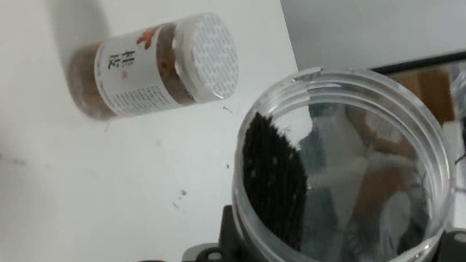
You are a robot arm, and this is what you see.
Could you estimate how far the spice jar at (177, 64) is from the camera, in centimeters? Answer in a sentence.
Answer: Looking through the camera, the spice jar at (177, 64) is about 36.1cm away.
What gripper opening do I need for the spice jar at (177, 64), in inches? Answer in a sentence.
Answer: Edge to edge, the spice jar at (177, 64) spans 2.3in.
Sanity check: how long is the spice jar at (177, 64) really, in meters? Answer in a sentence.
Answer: The true length of the spice jar at (177, 64), not its pixel size, is 0.132m.
